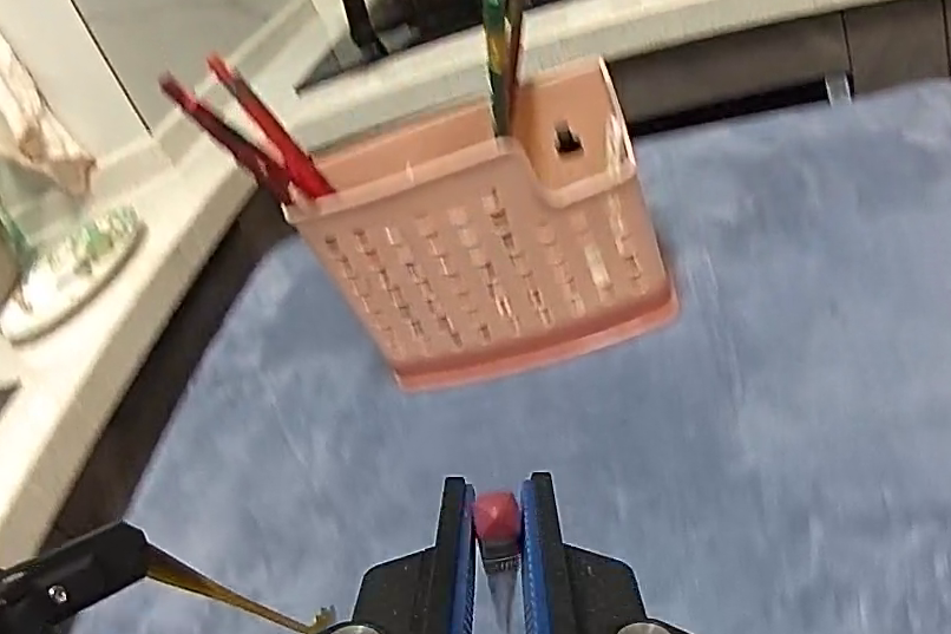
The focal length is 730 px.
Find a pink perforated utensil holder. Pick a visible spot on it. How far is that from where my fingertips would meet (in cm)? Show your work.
Where the fingertips would meet: at (506, 523), depth ≈ 12.9 cm
Pink perforated utensil holder: at (485, 255), depth ≈ 39.2 cm
Forward = object depth - fingertip depth = 39.2 - 12.9 = 26.3 cm
Right of the fingertips ≈ -0.9 cm
Down from the fingertips ≈ -7.2 cm
Straight-line distance = √(forward² + right² + down²) = √(26.3² + (-0.9)² + (-7.2)²) = 27.3 cm
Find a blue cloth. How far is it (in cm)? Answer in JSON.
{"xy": [924, 442], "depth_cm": 30.0}
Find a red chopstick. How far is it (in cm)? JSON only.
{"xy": [302, 169], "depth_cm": 41.3}
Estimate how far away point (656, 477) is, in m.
0.350
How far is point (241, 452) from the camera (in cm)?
48.4
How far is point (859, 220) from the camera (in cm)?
42.2
